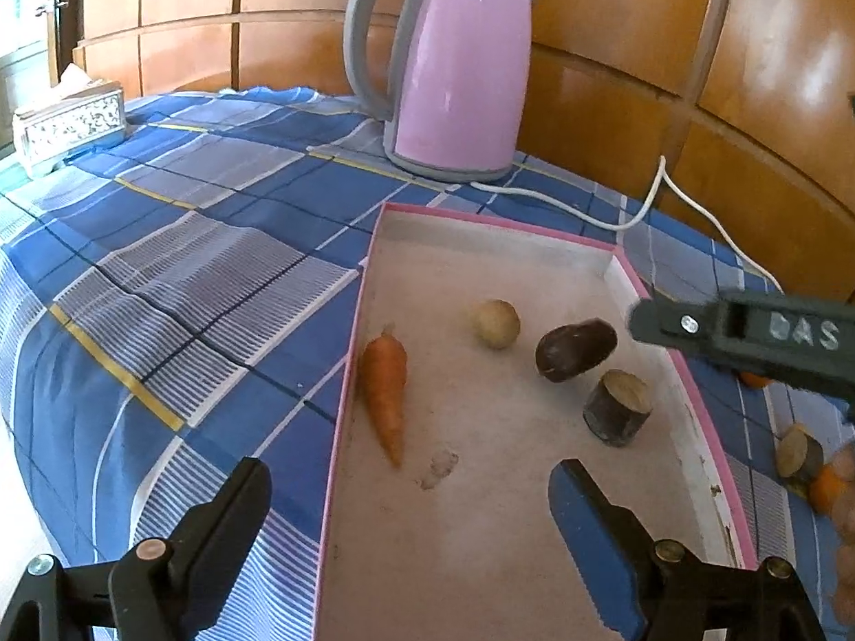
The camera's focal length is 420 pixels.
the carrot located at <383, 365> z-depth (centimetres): 19.6
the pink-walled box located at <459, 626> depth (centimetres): 13.4
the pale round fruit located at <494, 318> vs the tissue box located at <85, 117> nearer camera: pale round fruit
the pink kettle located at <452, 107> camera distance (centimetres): 36.0
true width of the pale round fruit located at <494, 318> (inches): 1.0
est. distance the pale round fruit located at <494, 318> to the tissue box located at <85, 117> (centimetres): 60.2
